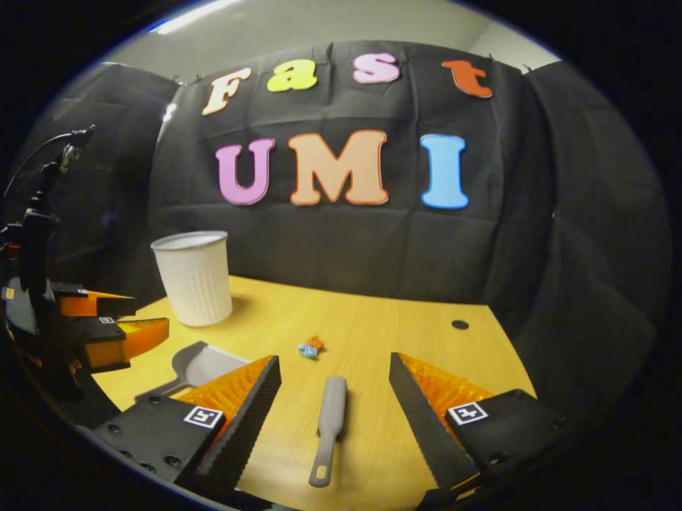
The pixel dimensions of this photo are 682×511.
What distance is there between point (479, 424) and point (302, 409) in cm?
32.3

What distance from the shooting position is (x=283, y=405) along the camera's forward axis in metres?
0.284

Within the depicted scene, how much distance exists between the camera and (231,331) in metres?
0.477

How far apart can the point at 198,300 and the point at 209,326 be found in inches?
3.34

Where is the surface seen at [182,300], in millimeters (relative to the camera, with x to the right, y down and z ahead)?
(-362, 109, 440)

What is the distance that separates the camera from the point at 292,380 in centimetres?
34.4

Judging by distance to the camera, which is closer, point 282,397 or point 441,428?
point 441,428

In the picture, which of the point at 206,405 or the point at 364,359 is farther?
the point at 364,359

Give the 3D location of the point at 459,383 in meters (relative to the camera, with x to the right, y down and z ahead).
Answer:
(0.059, 0.068, 0.087)

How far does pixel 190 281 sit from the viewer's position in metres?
0.436

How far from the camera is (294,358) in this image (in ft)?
1.336

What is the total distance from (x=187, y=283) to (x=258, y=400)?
1.514 feet

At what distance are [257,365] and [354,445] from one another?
0.242 metres

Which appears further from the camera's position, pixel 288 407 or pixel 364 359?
pixel 364 359

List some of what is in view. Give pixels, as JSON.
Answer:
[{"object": "grey broom", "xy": [328, 426]}, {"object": "yellow wooden tabletop", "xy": [376, 319]}]

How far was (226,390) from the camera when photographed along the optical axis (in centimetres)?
8.1

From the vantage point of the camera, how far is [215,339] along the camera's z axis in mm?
434

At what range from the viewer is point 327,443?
18.7 cm
